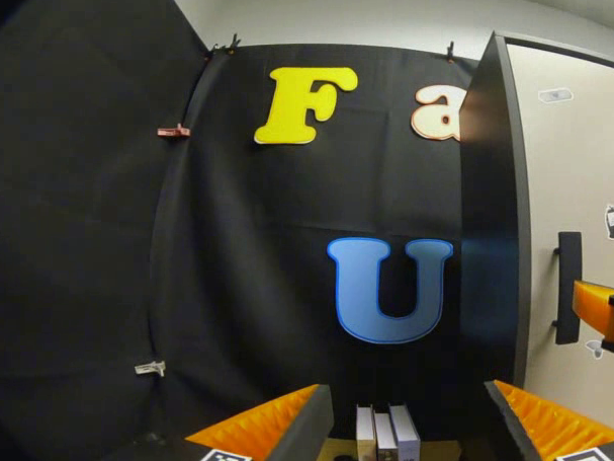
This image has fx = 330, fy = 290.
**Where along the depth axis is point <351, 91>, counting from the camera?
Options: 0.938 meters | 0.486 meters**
0.938 meters

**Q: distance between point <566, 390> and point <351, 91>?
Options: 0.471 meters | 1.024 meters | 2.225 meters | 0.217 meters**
1.024 meters

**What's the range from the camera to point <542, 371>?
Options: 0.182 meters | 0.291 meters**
0.291 meters

